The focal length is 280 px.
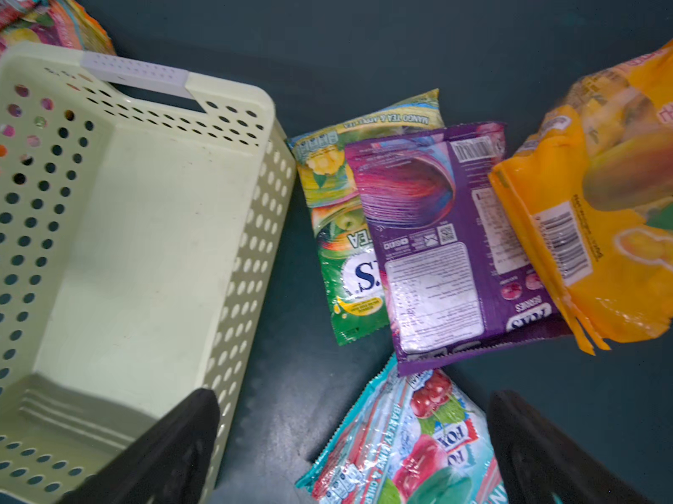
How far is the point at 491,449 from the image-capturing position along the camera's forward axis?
201 millimetres

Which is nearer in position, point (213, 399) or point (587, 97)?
point (213, 399)

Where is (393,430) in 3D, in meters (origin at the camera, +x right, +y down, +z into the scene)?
(0.042, 0.123, 0.209)

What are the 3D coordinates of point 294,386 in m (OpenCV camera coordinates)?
(-0.034, 0.106, 0.242)

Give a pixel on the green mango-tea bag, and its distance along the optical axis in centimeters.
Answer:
[341, 217], 23.5 centimeters

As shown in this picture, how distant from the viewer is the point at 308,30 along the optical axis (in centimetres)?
28.1

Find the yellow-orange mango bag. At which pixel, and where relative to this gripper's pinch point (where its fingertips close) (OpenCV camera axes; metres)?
(633, 196), offset (0.191, -0.083, 0.081)

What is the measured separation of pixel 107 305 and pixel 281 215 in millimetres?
180

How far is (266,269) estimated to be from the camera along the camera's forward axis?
233 millimetres

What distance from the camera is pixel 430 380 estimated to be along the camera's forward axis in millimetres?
213

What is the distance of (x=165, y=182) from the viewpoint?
0.896 feet

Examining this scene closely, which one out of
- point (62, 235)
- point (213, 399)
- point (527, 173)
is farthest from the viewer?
point (62, 235)

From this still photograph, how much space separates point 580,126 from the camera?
0.609 feet

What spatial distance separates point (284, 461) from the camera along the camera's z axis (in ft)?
0.78

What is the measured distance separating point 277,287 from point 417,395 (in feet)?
0.46

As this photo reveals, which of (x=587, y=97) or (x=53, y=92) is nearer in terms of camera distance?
(x=587, y=97)

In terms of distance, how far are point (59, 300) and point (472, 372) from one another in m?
0.37

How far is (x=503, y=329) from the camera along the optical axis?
206 mm

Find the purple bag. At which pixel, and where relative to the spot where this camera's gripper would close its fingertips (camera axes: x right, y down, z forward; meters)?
(429, 244), offset (0.065, -0.054, 0.111)

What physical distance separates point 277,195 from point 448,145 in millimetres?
137
